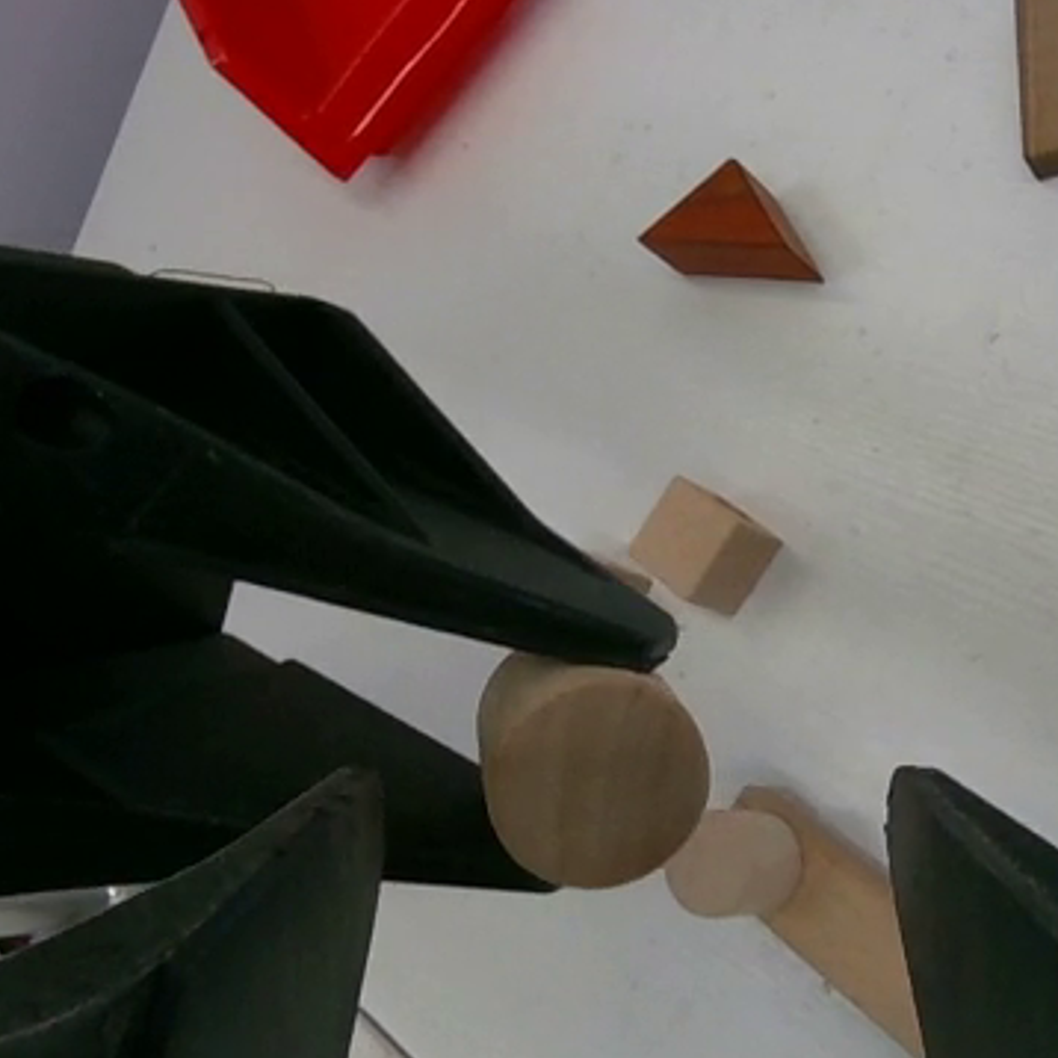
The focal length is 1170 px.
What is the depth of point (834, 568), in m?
0.358
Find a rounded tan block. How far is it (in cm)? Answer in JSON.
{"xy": [592, 758], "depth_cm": 14.9}
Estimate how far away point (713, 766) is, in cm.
37.0
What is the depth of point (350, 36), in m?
0.540
